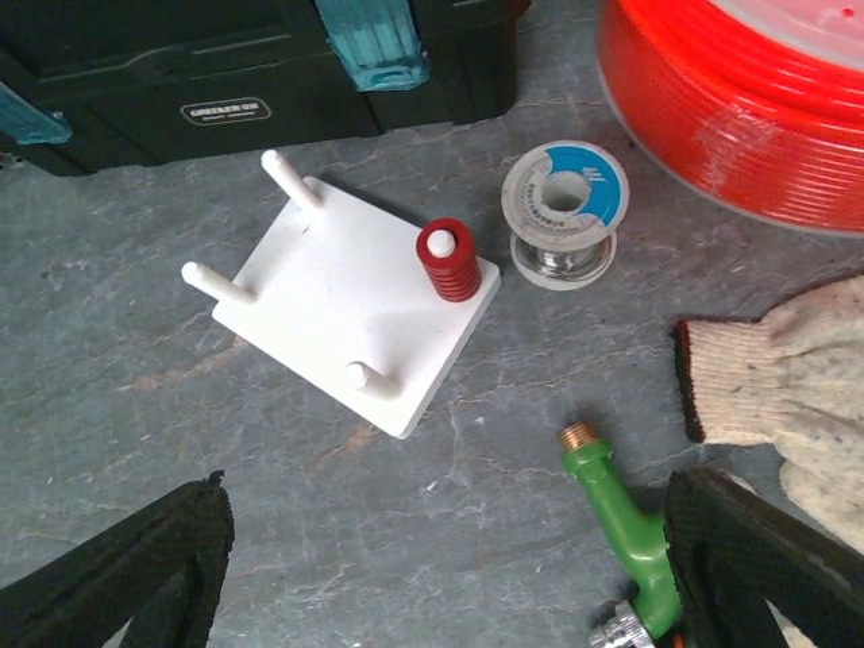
> Which direction, up or down in its own view, must the hand go to point right at the green hose nozzle near <635, 533>?
down
> Before approaching the solder spool near <564, 195>, how far must I move horizontally and vertically to be lined up, in millimetres?
right by 67, up by 8
> Quick one: lateral offset from the jaws to the black toolbox near <151, 80>, in millimetres?
left by 168
> Teleop check — nudging the hand 500 mm forward, would it still be short of the black toolbox near <151, 80>? Yes or no?
No
> tcp to the solder spool near <564, 195> along the approach axis, how far
Report lengths in millimetres. Leave out the unit.
208
> How much left-right adjustment before the fingers are lined up with the green hose nozzle near <635, 533>, in millimetres?
right by 98
